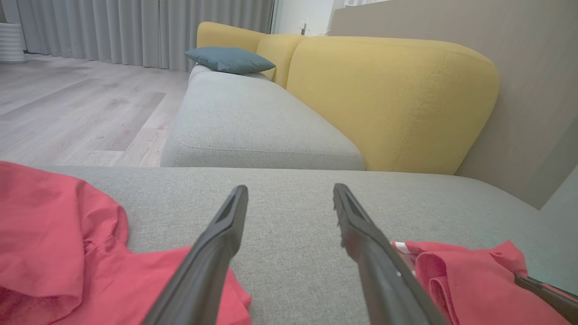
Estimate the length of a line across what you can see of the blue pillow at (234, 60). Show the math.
True span ≈ 65.8 cm
Edges: (184, 53), (275, 66)
Span in the image = sqrt((275 - 184)^2 + (66 - 53)^2) = 92 px
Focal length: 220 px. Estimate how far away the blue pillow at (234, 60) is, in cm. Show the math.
Depth = focal length * true span / span in the image = 220 * 65.8 / 92 = 157.3 cm
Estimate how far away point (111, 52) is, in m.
2.745
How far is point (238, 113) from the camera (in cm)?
65.4
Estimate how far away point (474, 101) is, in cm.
58.7
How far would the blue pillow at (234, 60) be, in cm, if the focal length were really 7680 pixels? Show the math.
Depth = focal length * true span / span in the image = 7680 * 65.8 / 92 = 5492.9 cm
